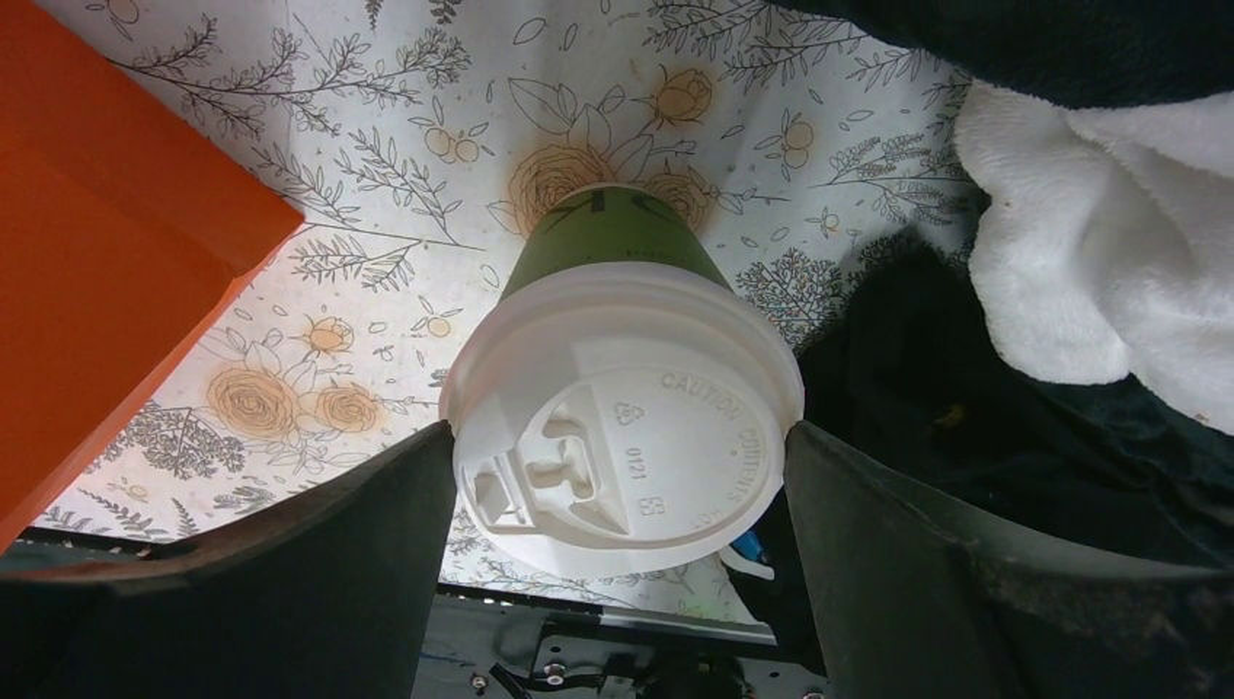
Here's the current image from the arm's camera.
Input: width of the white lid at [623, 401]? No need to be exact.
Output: Probably around 8 cm.
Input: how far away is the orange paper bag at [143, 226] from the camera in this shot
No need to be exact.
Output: Somewhere near 17 cm.
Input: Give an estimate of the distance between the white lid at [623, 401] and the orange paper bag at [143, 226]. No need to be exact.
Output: Looks like 15 cm.
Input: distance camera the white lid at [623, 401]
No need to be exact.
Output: I'd say 13 cm.
